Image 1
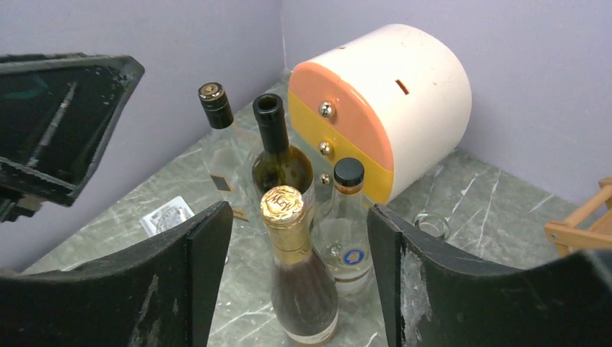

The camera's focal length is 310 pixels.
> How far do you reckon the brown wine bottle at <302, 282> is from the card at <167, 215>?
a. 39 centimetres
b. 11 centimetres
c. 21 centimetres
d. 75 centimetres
a
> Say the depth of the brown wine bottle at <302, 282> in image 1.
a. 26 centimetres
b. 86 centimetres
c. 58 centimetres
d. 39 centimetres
a
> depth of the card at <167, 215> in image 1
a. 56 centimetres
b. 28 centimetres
a
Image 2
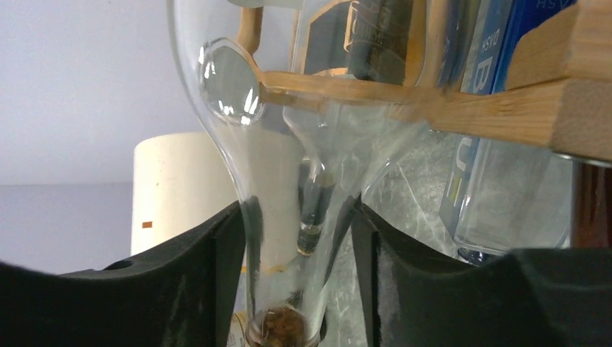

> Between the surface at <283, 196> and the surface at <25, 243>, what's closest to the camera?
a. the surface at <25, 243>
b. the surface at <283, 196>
b
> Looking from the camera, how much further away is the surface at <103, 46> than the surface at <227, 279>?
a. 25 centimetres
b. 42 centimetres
a
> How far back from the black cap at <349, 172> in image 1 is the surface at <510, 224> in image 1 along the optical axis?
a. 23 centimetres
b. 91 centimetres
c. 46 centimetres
a
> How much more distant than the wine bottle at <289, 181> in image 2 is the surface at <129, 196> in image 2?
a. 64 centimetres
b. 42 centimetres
a
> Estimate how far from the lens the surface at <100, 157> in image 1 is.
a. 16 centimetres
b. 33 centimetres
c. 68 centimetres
a
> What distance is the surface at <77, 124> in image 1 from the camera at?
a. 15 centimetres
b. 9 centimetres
a
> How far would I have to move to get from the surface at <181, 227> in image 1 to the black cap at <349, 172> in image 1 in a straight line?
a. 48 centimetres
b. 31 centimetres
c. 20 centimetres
c
